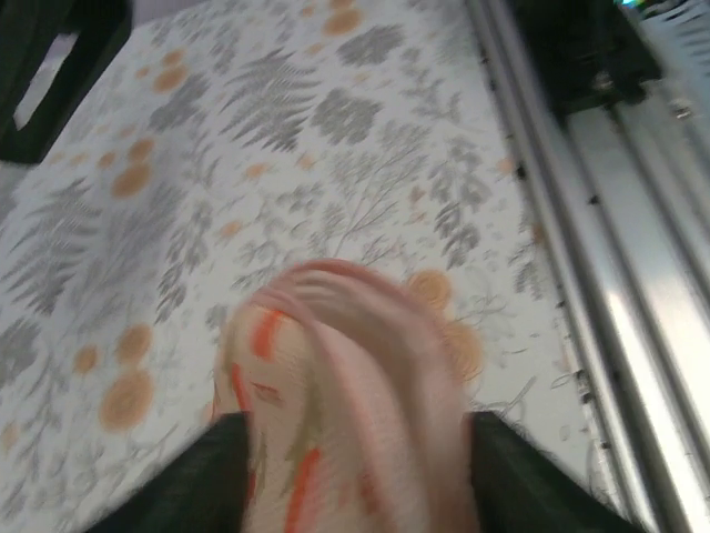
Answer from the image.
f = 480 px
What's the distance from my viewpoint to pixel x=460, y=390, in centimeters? About 24.6 cm.
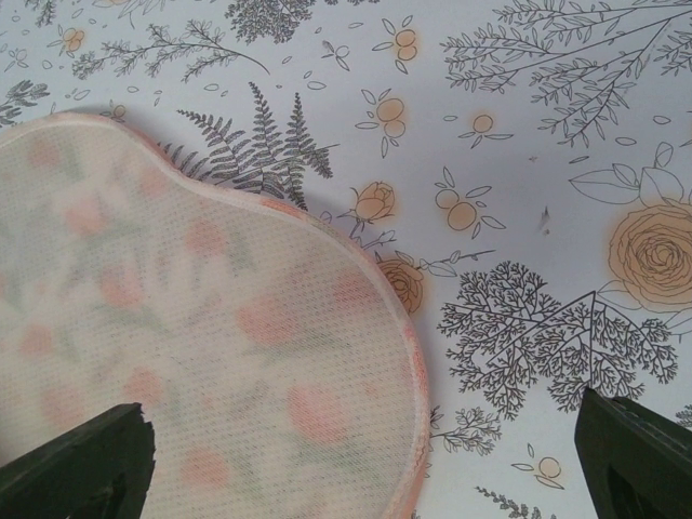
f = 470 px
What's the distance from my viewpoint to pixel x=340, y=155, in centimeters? About 21.6 cm.
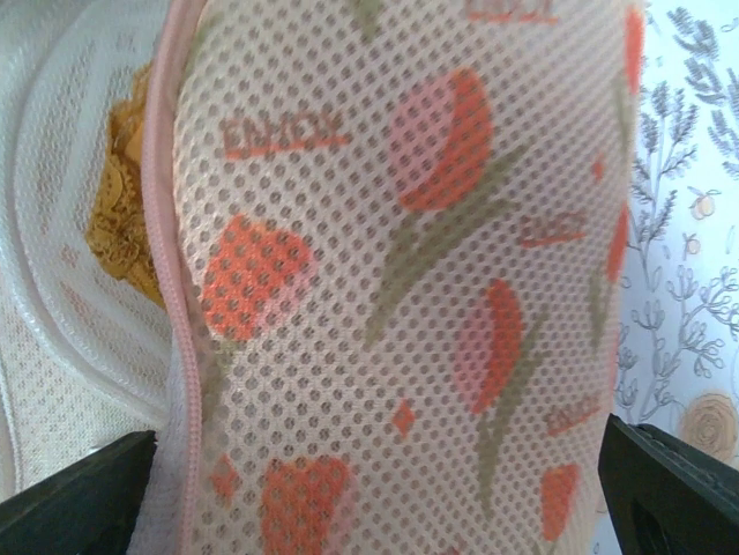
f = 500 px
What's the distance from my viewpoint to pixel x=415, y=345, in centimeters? About 9.0 cm.
